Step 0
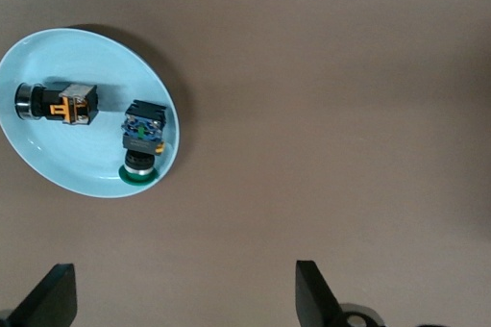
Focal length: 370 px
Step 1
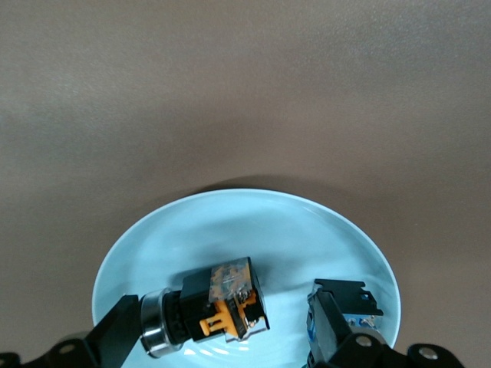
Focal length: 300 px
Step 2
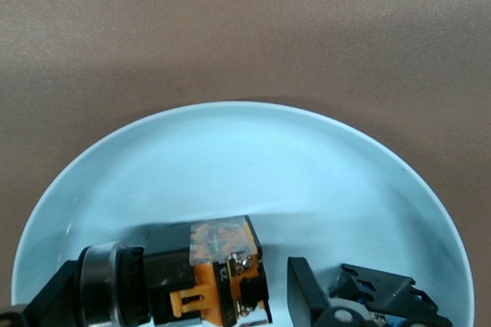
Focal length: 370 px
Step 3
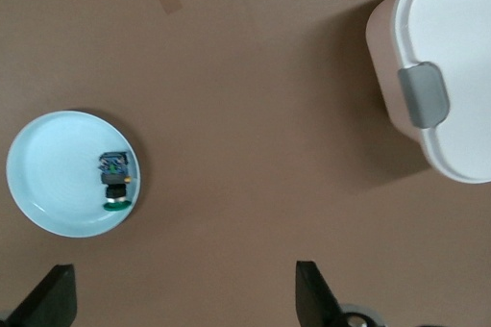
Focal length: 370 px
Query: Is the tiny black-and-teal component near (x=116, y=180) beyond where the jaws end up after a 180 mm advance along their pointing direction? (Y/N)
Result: Y
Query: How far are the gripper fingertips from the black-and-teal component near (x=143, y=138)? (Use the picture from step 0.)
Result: roughly 196 mm
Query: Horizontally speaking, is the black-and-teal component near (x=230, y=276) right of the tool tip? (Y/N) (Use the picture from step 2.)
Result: Y
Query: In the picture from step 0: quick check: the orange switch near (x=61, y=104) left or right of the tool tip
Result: left
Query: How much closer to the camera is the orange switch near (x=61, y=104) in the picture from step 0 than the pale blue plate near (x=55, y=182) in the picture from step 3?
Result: 202 mm
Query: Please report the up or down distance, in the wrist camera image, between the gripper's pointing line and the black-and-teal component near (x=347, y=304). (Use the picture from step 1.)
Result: down by 4 mm
